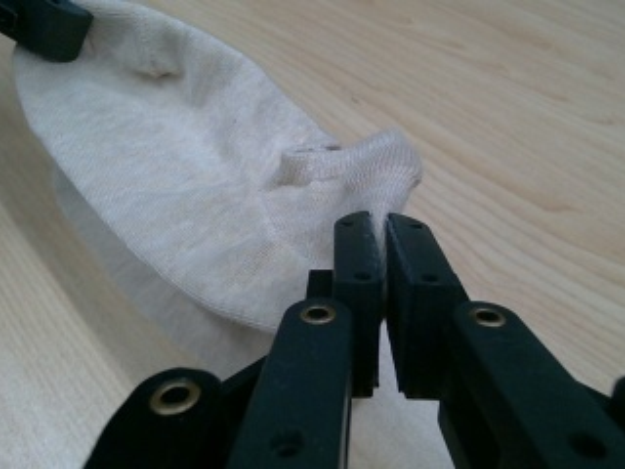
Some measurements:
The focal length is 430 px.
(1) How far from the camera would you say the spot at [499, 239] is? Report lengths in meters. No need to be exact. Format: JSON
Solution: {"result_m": 0.20}
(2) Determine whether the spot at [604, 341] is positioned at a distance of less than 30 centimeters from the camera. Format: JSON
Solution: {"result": true}
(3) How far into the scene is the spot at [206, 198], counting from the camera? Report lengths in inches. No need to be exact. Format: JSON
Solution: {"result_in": 5}
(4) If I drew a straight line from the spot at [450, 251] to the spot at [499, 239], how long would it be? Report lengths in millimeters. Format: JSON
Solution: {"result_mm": 27}
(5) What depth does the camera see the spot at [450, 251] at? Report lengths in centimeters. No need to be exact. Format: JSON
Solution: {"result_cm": 19}
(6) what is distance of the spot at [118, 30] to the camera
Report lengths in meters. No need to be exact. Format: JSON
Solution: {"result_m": 0.17}
